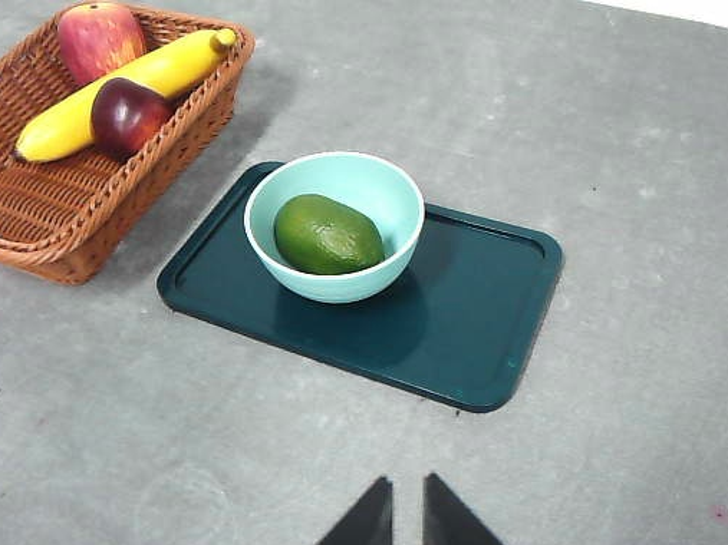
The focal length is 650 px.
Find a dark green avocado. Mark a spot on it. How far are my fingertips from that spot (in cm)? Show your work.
Where the fingertips would meet: pixel (410, 497), depth ≈ 12.3 cm
Dark green avocado: pixel (325, 237), depth ≈ 43.7 cm
Ahead = object depth − fingertip depth = 43.7 − 12.3 = 31.4 cm
Right of the fingertips ≈ -5.5 cm
Down from the fingertips ≈ -10.1 cm
Straight-line distance = √(ahead² + right² + down²) = √(31.4² + (-5.5)² + (-10.1)²) = 33.4 cm
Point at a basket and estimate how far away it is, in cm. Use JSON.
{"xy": [20, 201], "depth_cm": 52.1}
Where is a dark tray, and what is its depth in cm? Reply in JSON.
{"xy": [480, 337], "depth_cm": 44.0}
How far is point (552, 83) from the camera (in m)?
0.613
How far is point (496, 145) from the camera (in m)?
0.562
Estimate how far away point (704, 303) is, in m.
0.458
